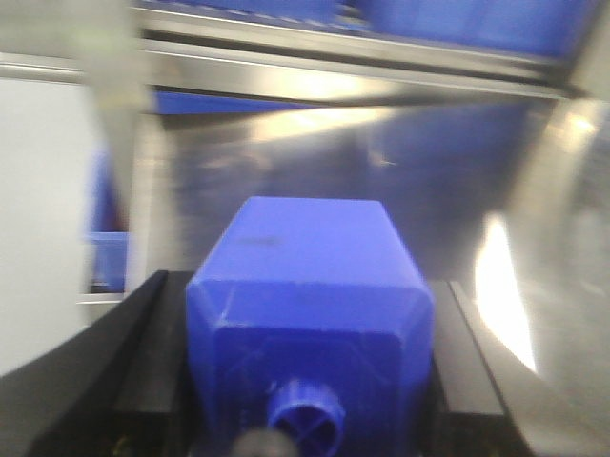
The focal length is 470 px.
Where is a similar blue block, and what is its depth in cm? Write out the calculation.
Pixel: (310, 311)
Opposite edges: (188, 324), (432, 331)
Span in the image = √((432 − 188)² + (331 − 324)²) = 244 px
Real span ≈ 4.1 cm
Depth = focal length × real span / span in the image = 470 × 4.1 / 244 = 7.9 cm
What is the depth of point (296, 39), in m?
0.565
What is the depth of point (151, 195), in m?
0.451
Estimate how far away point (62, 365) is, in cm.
7.3
